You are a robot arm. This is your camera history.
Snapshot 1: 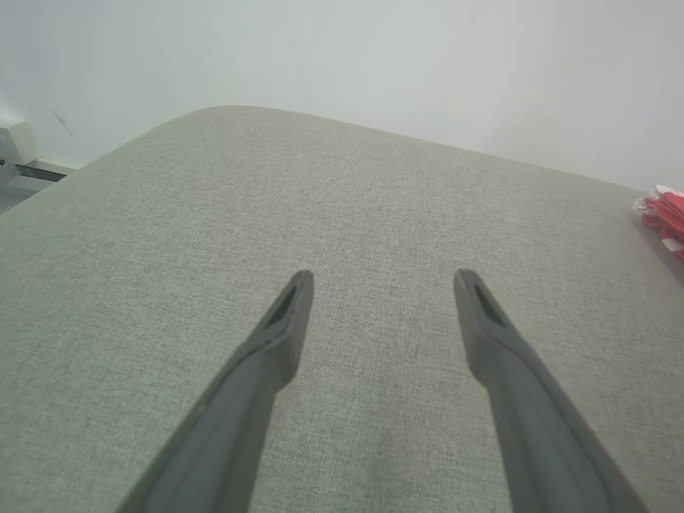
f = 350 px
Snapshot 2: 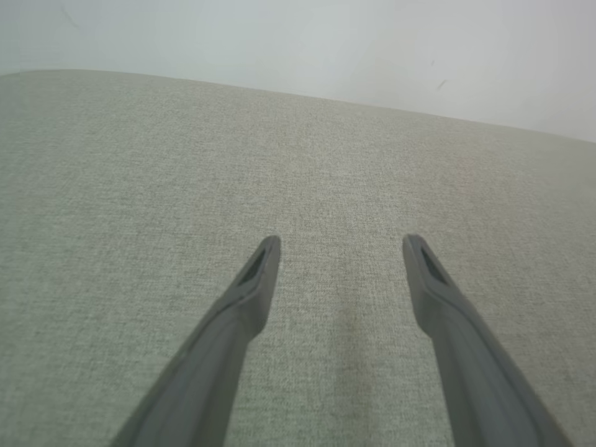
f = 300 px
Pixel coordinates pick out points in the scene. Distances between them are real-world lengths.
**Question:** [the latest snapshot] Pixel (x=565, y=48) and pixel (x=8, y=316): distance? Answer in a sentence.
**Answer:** Measured point to point, pixel (x=565, y=48) and pixel (x=8, y=316) are 756 mm apart.

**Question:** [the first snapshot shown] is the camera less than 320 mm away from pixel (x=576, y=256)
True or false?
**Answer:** true

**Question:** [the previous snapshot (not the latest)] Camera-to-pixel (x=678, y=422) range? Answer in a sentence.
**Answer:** From where the picture was taken, pixel (x=678, y=422) is about 158 mm away.

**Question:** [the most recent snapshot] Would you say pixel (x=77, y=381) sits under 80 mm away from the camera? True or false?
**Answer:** false

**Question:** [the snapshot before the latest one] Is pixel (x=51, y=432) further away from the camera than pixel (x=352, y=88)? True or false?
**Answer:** false

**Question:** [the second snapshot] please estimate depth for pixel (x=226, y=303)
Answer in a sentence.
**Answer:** Along the camera's viewing axis, pixel (x=226, y=303) is 80 mm out.

